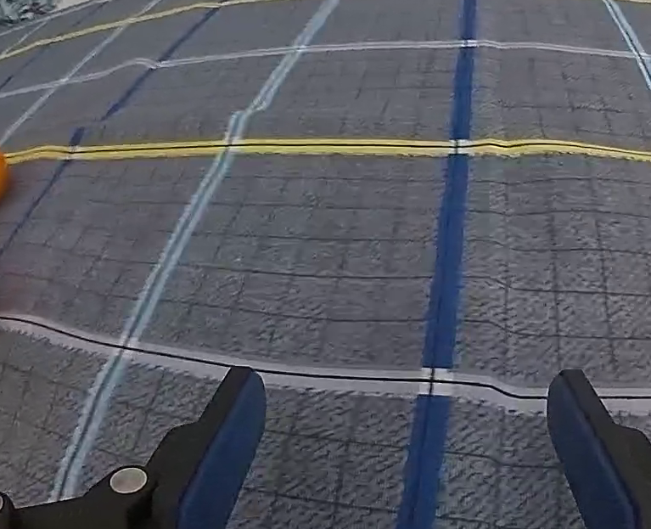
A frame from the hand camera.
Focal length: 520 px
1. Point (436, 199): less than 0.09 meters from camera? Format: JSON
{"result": false}
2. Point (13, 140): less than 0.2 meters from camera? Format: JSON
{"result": false}
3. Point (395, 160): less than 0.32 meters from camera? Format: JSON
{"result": true}
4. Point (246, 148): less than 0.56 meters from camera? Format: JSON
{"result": true}
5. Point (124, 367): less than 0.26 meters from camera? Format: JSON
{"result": true}
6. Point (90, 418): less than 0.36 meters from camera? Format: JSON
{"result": true}
